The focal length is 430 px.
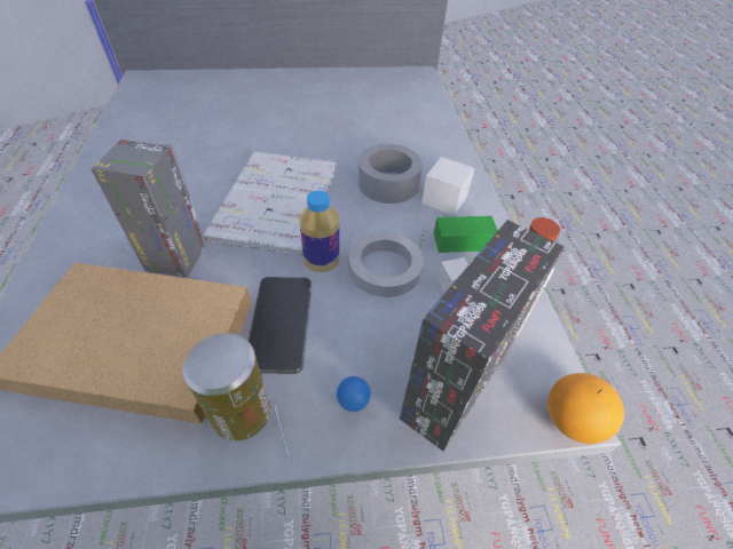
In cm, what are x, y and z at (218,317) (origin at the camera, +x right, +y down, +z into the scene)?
(-18.5, 5.4, 53.7)

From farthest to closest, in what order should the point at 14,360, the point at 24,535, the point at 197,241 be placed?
the point at 24,535 → the point at 197,241 → the point at 14,360

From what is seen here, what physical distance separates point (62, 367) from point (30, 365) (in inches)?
1.43

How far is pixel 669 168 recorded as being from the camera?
2.333 metres

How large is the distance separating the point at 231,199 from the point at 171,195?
0.581 feet

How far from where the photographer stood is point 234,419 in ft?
1.408

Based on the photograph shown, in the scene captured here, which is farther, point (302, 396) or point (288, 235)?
point (288, 235)

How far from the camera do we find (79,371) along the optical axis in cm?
48.3

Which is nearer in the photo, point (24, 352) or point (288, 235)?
point (24, 352)

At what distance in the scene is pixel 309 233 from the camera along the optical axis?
0.585 m

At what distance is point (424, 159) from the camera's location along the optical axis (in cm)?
84.4

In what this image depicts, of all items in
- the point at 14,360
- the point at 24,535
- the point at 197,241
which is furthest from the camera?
the point at 24,535

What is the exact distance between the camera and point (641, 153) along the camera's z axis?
7.937 feet

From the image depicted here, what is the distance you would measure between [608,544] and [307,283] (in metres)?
1.157

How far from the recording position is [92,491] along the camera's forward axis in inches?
17.22

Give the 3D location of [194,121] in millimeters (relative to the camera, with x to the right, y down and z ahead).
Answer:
(-361, -320, 903)

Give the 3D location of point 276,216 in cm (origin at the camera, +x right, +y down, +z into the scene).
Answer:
(-14.6, -9.4, 70.0)

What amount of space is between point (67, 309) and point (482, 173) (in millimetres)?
700

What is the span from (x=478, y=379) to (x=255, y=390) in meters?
0.216

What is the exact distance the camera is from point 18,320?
567 mm

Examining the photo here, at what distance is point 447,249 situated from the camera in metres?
0.674

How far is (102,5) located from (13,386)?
86.3 cm
